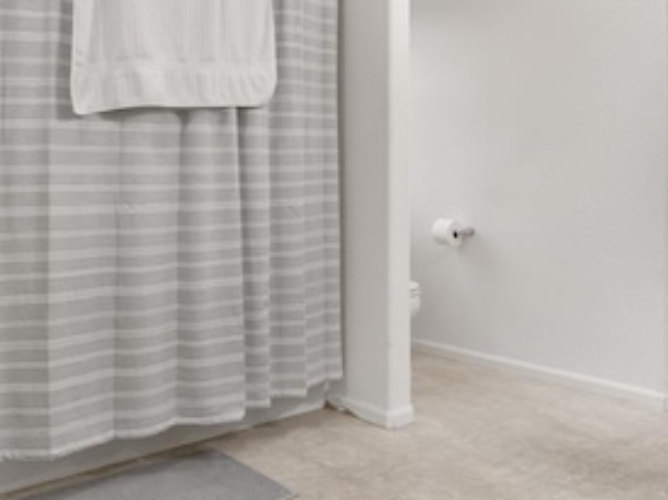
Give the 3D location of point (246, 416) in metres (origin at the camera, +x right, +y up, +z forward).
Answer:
(-0.32, -0.59, 2.85)

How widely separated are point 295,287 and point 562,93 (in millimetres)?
1526

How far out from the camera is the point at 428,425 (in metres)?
2.92

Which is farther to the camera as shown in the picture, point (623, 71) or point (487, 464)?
point (623, 71)

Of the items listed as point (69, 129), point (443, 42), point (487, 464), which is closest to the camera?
point (69, 129)

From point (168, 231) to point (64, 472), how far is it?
0.79 m

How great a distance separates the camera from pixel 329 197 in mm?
2887

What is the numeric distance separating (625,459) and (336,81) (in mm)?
1658

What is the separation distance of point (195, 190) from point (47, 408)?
0.77 m

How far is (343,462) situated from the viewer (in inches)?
101

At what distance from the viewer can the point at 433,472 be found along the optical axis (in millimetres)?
2492

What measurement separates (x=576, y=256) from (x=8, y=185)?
7.66 ft

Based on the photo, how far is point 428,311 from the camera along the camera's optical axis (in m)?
4.03

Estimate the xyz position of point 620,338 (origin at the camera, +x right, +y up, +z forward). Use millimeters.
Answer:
(1186, -353, 3242)

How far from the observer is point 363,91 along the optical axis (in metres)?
2.85

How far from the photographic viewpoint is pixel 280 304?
275 cm

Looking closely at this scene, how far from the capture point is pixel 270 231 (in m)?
2.71

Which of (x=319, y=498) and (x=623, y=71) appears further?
(x=623, y=71)

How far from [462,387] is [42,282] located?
1.92 m

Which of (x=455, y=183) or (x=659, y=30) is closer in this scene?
(x=659, y=30)

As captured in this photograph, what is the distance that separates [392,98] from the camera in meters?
2.77

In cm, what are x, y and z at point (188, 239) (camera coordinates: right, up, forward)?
(-47, 4, 247)

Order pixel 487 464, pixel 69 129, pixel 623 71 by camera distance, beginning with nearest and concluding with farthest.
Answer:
pixel 69 129 → pixel 487 464 → pixel 623 71
